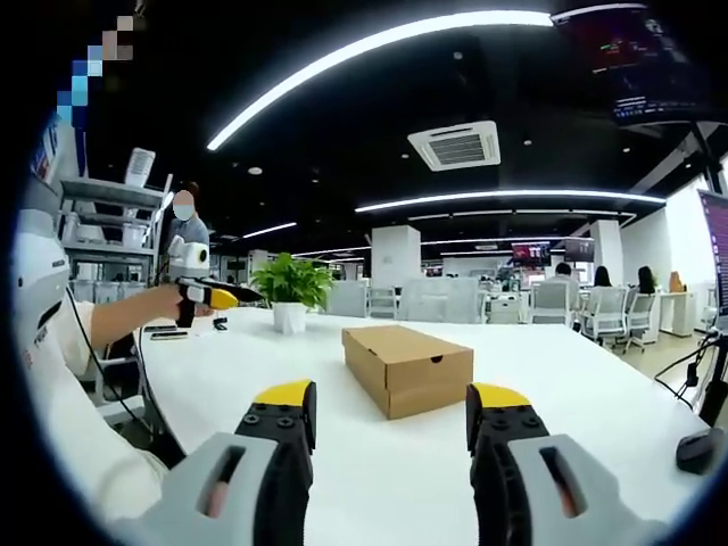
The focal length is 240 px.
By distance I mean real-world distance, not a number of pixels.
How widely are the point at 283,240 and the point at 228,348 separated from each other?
524.1 centimetres

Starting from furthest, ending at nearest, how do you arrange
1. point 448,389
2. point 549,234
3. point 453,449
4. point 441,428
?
1. point 549,234
2. point 448,389
3. point 441,428
4. point 453,449

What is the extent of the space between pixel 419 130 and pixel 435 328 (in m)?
2.106

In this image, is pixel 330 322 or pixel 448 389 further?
pixel 330 322

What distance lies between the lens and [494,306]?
3.033m

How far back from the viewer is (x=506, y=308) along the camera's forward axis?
300.7 cm

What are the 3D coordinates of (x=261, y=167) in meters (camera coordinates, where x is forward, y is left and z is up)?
(2.964, 1.767, 1.623)

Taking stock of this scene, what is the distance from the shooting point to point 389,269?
17.472ft

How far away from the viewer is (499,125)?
79.07 inches

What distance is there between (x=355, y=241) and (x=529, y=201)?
396.6 centimetres

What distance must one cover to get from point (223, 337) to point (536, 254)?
12.025ft

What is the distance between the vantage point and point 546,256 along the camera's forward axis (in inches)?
111.94

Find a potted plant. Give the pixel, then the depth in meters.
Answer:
[291, 292], 0.912 meters

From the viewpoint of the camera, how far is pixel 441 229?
552.6 cm

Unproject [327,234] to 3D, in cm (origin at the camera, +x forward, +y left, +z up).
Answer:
(544.5, 124.4, 99.0)

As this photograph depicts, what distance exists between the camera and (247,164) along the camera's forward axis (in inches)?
110.48

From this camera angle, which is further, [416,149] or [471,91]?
[416,149]

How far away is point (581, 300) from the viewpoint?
2023 mm
